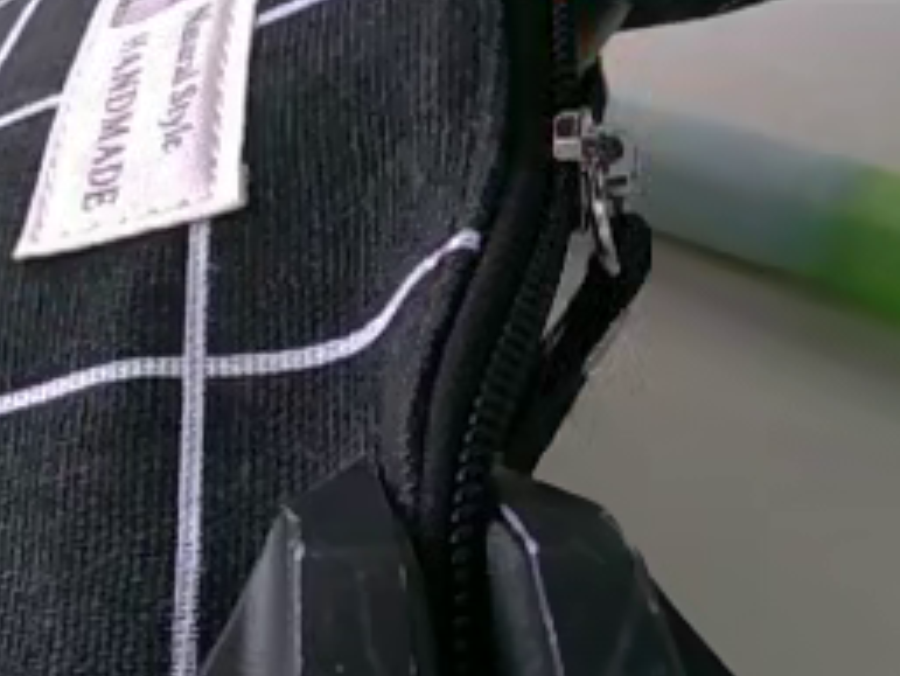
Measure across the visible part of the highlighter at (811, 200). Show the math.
True size ≈ 2.2 cm
Opposite edges: (789, 282), (824, 154)
Size in pixels = √((824 - 789)² + (282 - 154)²) = 133 px
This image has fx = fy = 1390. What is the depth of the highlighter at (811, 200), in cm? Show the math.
Distance from the camera = focal length · true size / size in pixels = 1390 · 2.2 / 133 = 23.0 cm
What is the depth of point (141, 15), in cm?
17.4
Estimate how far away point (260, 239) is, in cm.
13.3
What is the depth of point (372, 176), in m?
0.130
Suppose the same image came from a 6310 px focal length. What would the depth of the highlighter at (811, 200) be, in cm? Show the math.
Distance from the camera = focal length · true size / size in pixels = 6310 · 2.2 / 133 = 104.4 cm
